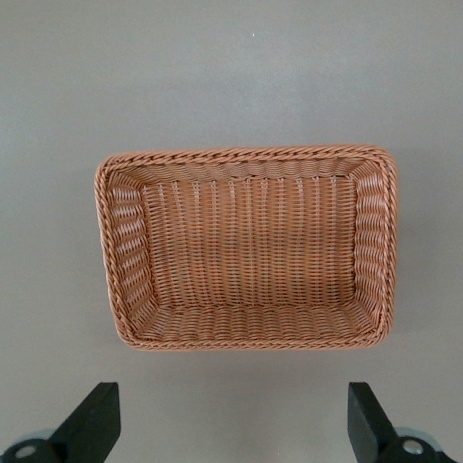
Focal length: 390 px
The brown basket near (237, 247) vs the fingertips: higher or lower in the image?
higher
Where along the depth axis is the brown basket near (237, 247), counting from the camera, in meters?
0.513 m
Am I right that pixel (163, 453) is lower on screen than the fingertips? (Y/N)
Y
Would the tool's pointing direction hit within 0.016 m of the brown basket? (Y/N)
N
